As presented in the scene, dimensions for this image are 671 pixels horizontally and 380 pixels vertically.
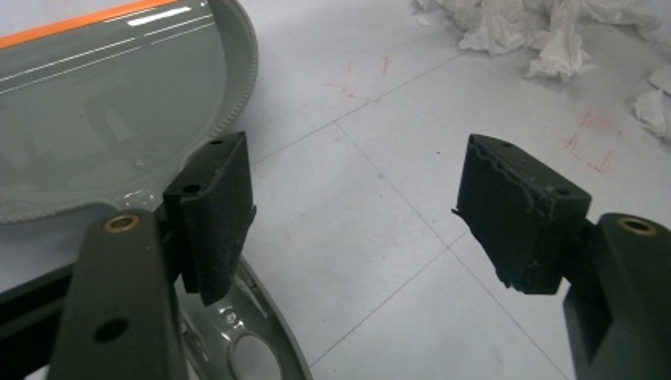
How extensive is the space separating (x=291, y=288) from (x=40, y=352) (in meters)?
0.10

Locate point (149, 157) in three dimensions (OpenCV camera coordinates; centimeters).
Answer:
(-9.3, -1.6, 17.1)

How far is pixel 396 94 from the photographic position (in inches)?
8.52

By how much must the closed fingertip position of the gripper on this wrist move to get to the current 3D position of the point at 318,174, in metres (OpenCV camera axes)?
(-0.014, -0.003, 0.074)

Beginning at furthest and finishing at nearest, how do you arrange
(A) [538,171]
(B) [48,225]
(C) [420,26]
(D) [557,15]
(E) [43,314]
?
(D) [557,15] > (C) [420,26] > (B) [48,225] > (A) [538,171] > (E) [43,314]

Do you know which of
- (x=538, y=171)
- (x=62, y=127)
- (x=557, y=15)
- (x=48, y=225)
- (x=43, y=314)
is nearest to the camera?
(x=43, y=314)

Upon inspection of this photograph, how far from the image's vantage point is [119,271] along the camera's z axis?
6.3 centimetres

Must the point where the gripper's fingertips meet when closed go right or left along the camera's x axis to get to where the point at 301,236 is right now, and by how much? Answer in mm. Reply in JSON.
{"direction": "left", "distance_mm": 21}

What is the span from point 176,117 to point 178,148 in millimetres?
20

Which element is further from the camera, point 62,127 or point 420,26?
point 420,26

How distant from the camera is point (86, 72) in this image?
190 mm

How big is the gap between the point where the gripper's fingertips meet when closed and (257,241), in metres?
0.07

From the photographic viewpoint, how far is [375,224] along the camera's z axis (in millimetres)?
172

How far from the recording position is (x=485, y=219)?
0.328ft

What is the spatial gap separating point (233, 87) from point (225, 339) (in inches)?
5.05

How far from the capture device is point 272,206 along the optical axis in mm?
169

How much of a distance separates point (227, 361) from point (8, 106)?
6.83 inches

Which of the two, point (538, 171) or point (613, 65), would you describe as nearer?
point (538, 171)

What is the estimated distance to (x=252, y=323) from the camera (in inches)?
4.53

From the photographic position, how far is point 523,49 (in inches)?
9.96

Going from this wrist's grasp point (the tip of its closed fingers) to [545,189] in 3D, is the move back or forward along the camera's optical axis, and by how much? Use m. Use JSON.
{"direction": "back", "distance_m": 0.029}

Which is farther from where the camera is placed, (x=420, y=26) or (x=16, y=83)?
(x=420, y=26)

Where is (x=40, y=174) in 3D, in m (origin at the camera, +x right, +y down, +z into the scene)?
(-0.139, -0.007, 0.160)

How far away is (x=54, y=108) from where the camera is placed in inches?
6.96

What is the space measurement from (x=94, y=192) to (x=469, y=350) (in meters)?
0.18

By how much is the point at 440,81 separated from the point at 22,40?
0.25 metres

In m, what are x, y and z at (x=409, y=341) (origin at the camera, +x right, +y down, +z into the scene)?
(0.032, 0.065, 0.148)
